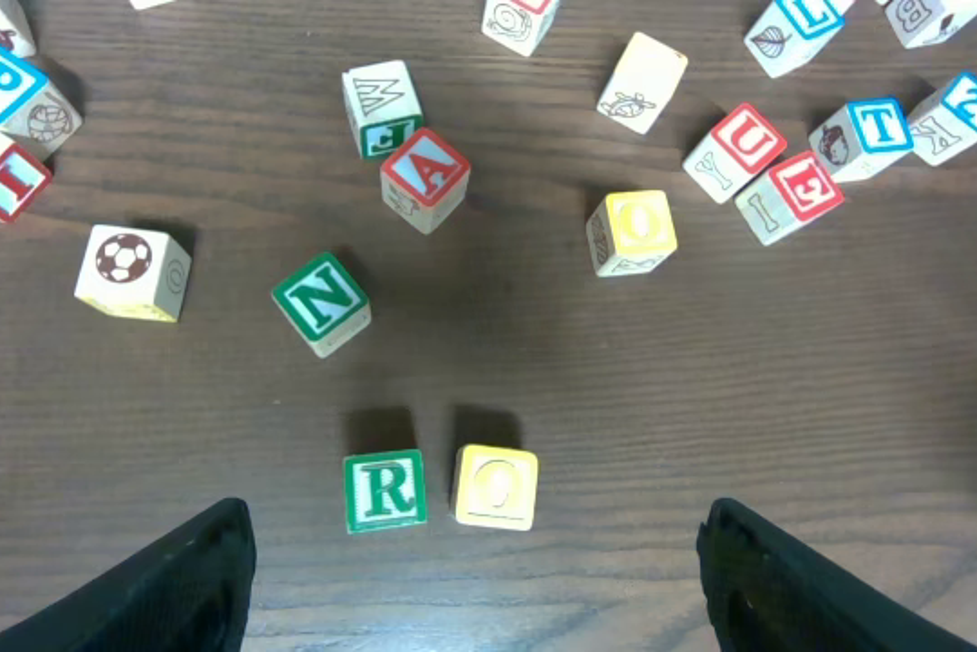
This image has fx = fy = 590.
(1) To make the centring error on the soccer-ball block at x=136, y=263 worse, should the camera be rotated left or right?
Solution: right
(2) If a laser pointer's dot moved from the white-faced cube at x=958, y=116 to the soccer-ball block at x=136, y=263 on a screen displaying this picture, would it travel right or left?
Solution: left
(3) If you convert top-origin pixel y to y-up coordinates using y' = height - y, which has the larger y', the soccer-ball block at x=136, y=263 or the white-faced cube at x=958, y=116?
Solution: the white-faced cube
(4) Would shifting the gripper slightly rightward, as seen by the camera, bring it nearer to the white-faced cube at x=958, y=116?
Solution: yes
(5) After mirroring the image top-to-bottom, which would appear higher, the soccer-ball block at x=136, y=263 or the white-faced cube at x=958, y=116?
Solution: the soccer-ball block
